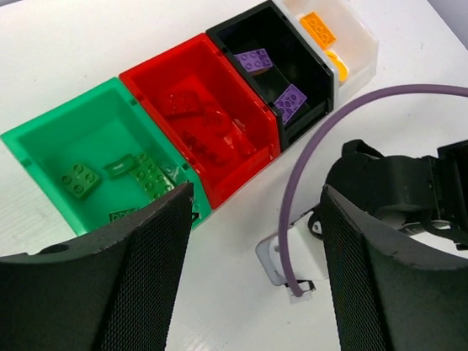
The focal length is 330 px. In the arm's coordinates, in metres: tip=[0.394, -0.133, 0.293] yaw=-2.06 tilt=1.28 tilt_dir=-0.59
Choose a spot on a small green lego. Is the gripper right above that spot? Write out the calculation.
Small green lego: pixel (79, 180)
Going straight down, the gripper lands at: (186, 245)
Offset right in the image ≈ -0.125 m
Offset up in the image ≈ 0.061 m
Image right, in the arm's axes = (cos(yaw), sin(yaw)) = (cos(-2.06), sin(-2.06)) = (-0.470, -0.883)
Image up, in the arm's axes = (-sin(yaw), cos(yaw)) = (0.883, -0.470)
Move = offset right · image right + offset up · image up = -0.125 · (-0.470, -0.883) + 0.061 · (0.883, -0.470) = (0.113, 0.082) m
Target = tip + move = (0.394, -0.133) + (0.113, 0.082) = (0.507, -0.051) m
Length of the move = √(0.113² + 0.082²) = 0.140 m
Lined up (within 0.02 m)? 0.140 ≥ 0.02, so no
